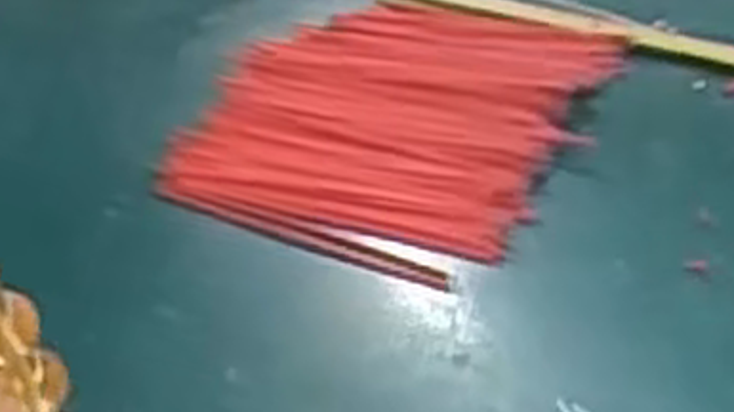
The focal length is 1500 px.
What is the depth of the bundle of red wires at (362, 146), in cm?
35.7
